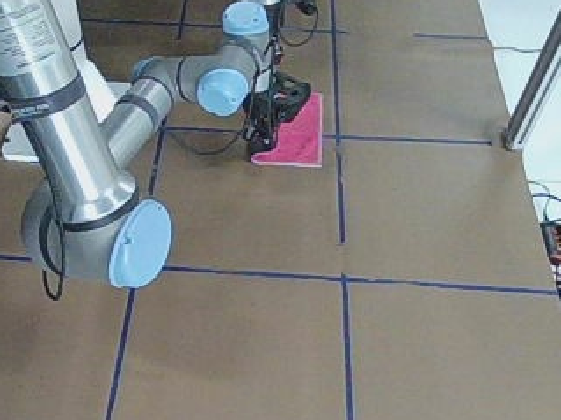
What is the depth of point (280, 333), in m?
1.173
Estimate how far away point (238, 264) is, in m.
1.263
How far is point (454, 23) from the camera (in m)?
1.727
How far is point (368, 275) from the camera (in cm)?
124.9
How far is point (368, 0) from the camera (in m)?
1.789
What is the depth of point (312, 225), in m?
1.318
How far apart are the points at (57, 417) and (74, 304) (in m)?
0.224
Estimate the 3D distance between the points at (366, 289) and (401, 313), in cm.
8.0
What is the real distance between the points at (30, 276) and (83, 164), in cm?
53.2
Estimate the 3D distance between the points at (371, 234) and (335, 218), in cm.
8.2
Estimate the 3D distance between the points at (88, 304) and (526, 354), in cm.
79.2
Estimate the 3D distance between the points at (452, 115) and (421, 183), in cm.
24.6
